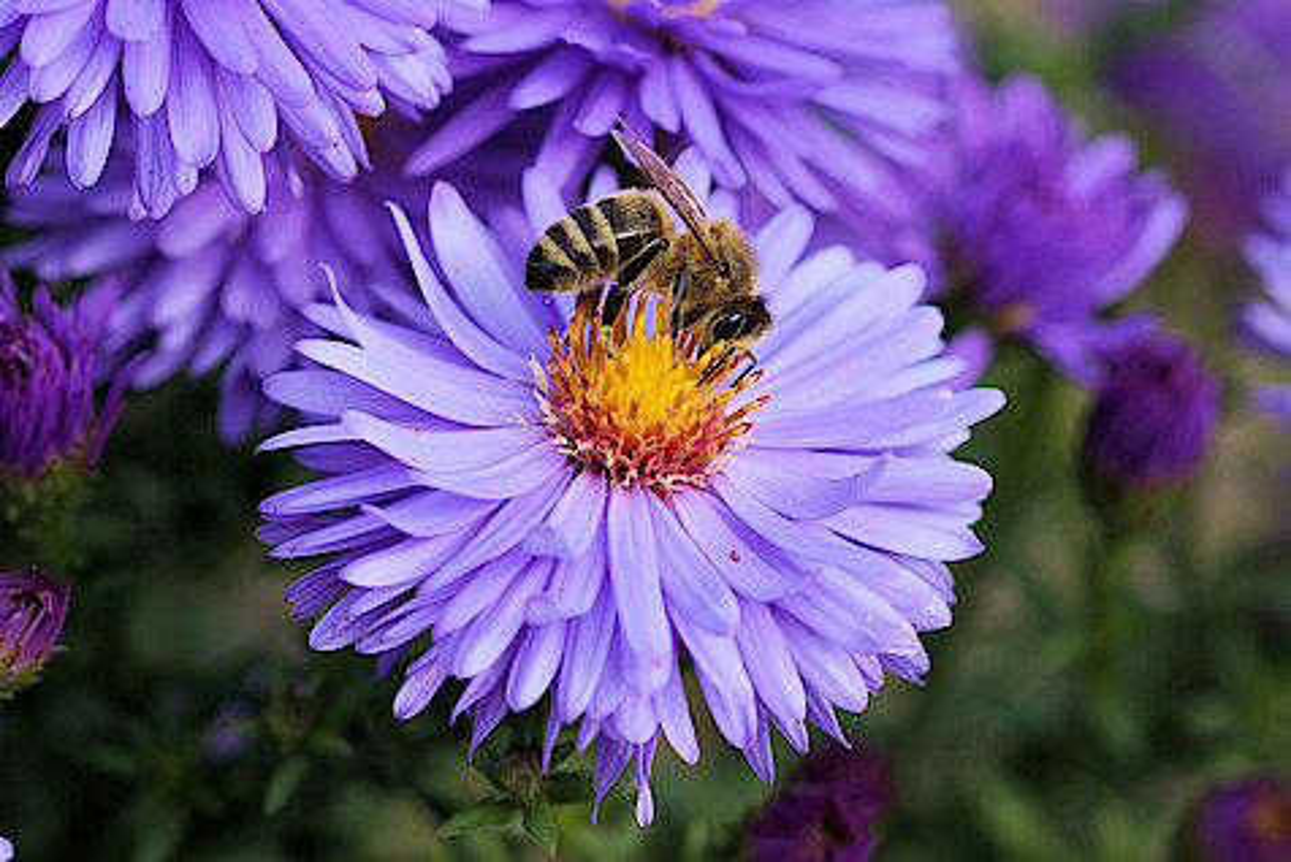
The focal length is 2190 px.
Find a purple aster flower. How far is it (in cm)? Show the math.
Position in the image: (630, 494)
Endpoints: (267, 500), (977, 510)
Size in pixels = sqrt((977 - 267)**2 + (510 - 500)**2) = 710 px
Physical size ~ 3.7 cm
Depth = focal length * physical size / size in pixels = 2190 * 3.7 / 710 = 11.4 cm
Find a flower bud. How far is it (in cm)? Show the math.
Position in the image: (1151, 413)
Endpoints: (1121, 486), (1178, 340)
Size in pixels = sqrt((1178 - 1121)**2 + (486 - 340)**2) = 157 px
Physical size ~ 1.1 cm
Depth = focal length * physical size / size in pixels = 2190 * 1.1 / 157 = 15.3 cm
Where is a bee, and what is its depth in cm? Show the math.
Position in the image: (654, 258)
Endpoints: (560, 220), (766, 304)
Size in pixels = sqrt((766 - 560)**2 + (304 - 220)**2) = 222 px
Physical size ~ 1.2 cm
Depth = focal length * physical size / size in pixels = 2190 * 1.2 / 222 = 11.8 cm
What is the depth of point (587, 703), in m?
0.105
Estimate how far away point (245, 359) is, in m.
0.130
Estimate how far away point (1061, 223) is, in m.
0.151
